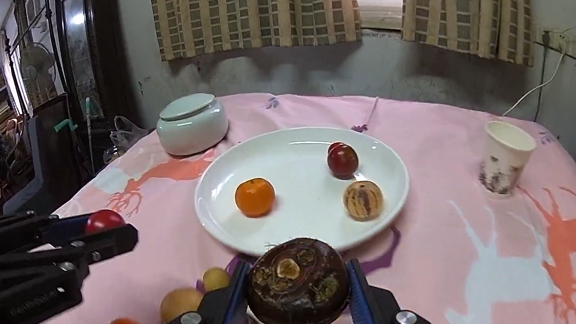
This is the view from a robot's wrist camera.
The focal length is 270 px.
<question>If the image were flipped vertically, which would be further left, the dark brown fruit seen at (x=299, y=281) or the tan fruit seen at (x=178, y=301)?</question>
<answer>The tan fruit.</answer>
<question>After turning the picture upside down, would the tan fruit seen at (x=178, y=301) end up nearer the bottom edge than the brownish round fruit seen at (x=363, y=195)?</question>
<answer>No.</answer>
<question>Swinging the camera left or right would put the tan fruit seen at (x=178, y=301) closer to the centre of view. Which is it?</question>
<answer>Left.</answer>
